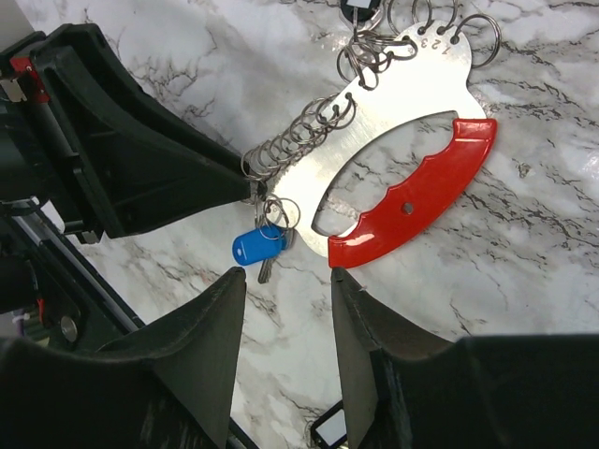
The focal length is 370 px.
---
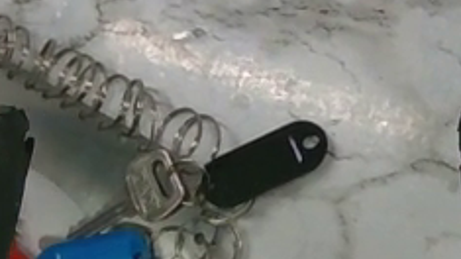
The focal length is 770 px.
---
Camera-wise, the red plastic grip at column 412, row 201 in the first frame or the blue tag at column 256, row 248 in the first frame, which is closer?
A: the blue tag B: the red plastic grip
B
